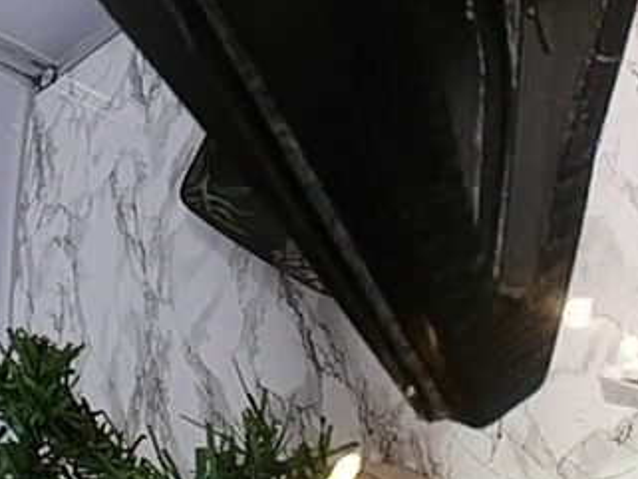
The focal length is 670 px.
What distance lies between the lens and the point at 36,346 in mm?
207

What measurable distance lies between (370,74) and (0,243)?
77.7 cm

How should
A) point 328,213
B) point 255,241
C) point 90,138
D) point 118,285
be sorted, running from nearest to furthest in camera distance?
point 328,213 < point 255,241 < point 118,285 < point 90,138

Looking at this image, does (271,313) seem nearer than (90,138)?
Yes

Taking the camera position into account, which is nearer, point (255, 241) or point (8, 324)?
point (255, 241)

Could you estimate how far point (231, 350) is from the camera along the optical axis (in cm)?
47.8

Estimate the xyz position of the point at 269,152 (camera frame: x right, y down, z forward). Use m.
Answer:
(-0.005, -0.009, 0.067)

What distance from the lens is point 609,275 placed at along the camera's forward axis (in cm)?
33.5

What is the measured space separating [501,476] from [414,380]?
30.1cm

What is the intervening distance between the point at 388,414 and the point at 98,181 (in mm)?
391

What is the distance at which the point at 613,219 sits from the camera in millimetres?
340

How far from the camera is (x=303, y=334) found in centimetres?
44.4

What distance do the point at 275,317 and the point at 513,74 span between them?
397 millimetres

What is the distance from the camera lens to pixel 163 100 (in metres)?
0.606

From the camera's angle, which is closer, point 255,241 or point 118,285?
point 255,241

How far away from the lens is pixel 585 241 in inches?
13.66

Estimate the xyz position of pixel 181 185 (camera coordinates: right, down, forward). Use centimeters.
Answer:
(-10.6, -4.1, 51.2)

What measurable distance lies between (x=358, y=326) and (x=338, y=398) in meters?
0.350

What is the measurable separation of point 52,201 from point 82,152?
6.5 cm

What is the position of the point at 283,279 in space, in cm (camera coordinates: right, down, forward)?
(-2.5, 2.8, 46.6)

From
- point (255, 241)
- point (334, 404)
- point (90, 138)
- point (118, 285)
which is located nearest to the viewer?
point (334, 404)

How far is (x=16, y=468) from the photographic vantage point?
0.172 m

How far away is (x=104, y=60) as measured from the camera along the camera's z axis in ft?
2.273
